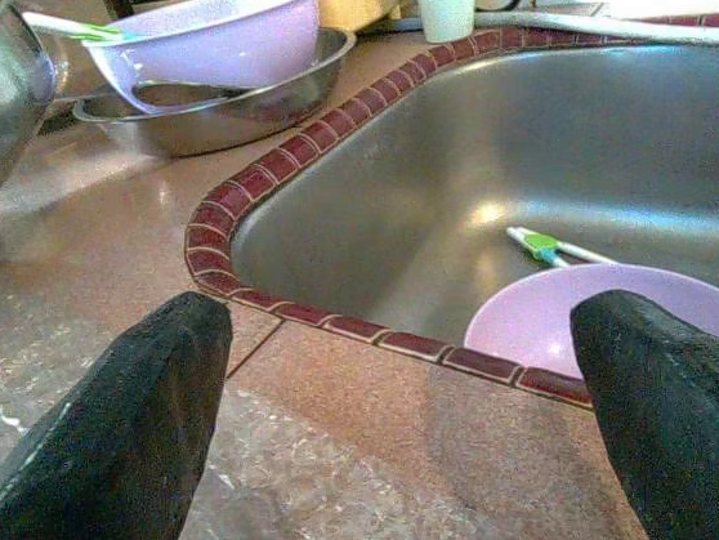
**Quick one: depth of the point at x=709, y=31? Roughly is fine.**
In camera coordinates, the point at x=709, y=31 has a depth of 32 cm.

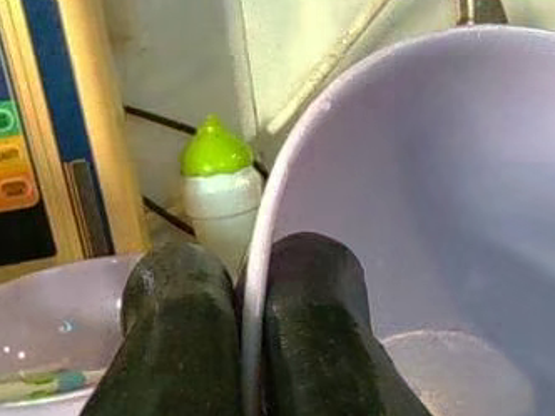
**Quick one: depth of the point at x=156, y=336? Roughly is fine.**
In camera coordinates, the point at x=156, y=336 has a depth of 7 cm.

